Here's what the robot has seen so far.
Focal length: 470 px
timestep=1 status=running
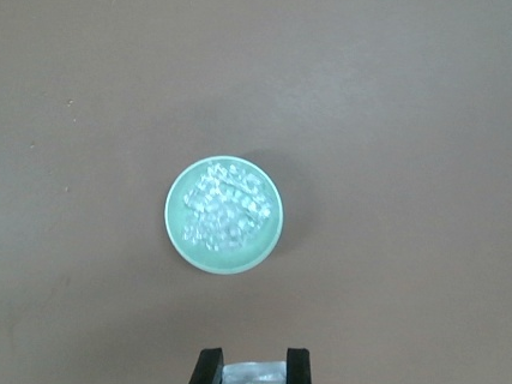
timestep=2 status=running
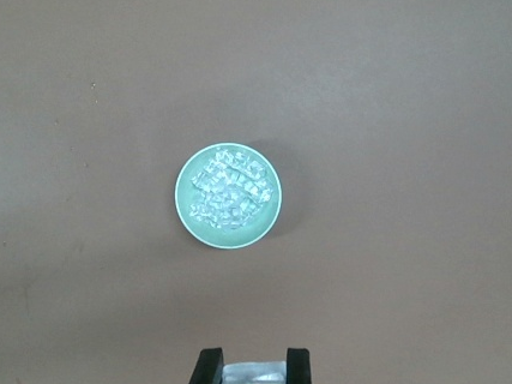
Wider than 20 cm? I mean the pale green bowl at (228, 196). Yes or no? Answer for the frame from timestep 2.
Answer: no
